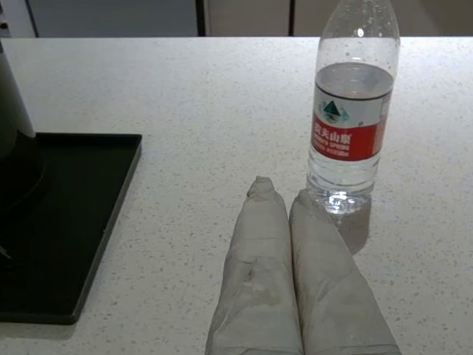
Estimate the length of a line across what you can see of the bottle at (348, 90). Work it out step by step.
Physical size ≈ 5.8 cm
Opposite edges: (315, 87), (390, 95)
Apparent size = √((390 - 315)² + (95 - 87)²) = 75 px
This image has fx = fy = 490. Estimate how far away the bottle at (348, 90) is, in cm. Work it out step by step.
Distance from the camera = focal length × physical size / apparent size = 490 × 5.8 / 75 = 37.9 cm
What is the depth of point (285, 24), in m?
1.76
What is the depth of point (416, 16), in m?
1.47
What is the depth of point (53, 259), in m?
0.40
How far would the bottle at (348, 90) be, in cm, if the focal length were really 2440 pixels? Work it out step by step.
Distance from the camera = focal length × physical size / apparent size = 2440 × 5.8 / 75 = 188.7 cm
